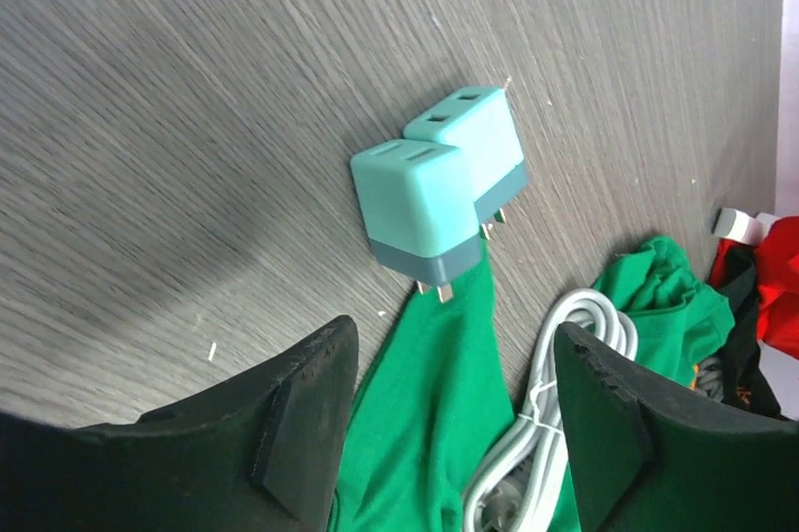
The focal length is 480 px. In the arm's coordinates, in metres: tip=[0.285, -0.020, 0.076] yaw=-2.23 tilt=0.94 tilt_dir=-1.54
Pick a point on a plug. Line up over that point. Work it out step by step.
Plug: pixel (411, 173)
Going straight down, the gripper lands at: (343, 278)
Gap right in the image ≈ 0.005 m
Gap up in the image ≈ 0.044 m
Image right, in the arm's axes = (cos(yaw), sin(yaw)) = (cos(-2.23), sin(-2.23)) = (-0.612, -0.790)
Image up, in the arm's axes = (-sin(yaw), cos(yaw)) = (0.790, -0.612)
Move = gap right * image right + gap up * image up = 0.005 * (-0.612, -0.790) + 0.044 * (0.790, -0.612) = (0.032, -0.031) m
Goal = tip + move = (0.285, -0.020) + (0.032, -0.031) = (0.317, -0.051) m
Distance to move = sqrt(0.032^2 + (-0.031)^2) = 0.045 m
Lined up already (within 0.02 m)? 0.045 >= 0.02, so no
